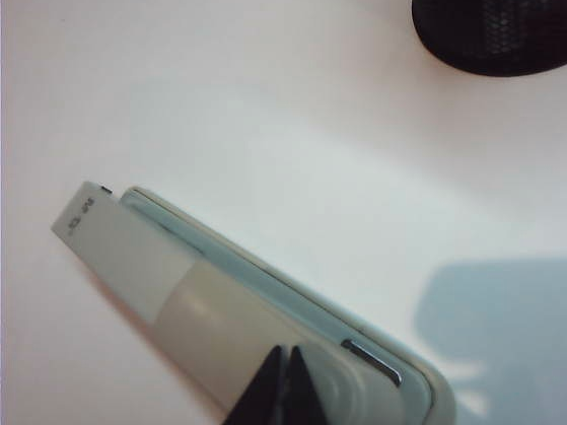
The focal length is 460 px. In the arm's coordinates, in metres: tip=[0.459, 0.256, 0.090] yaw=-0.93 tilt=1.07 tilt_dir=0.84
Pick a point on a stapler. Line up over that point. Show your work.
Stapler: pixel (244, 314)
Spot straight below the gripper: (310, 366)
Gap right in the picture ≈ -0.019 m
Gap up in the picture ≈ 0.013 m
Picture right, in the arm's axes = (cos(yaw), sin(yaw)) = (cos(-0.93), sin(-0.93)) = (0.598, -0.802)
Picture up, in the arm's axes = (-sin(yaw), cos(yaw)) = (0.802, 0.598)
Move = gap right × picture right + gap up × picture up = -0.019 × (0.598, -0.802) + 0.013 × (0.802, 0.598) = (-0.001, 0.023) m
Target = tip + move = (0.459, 0.256) + (-0.001, 0.023) = (0.458, 0.279) m
Distance to move = √((-0.001)² + 0.023²) = 0.023 m
Lined up to begin with (within 0.02 m)? 0.023 ≥ 0.02, so no
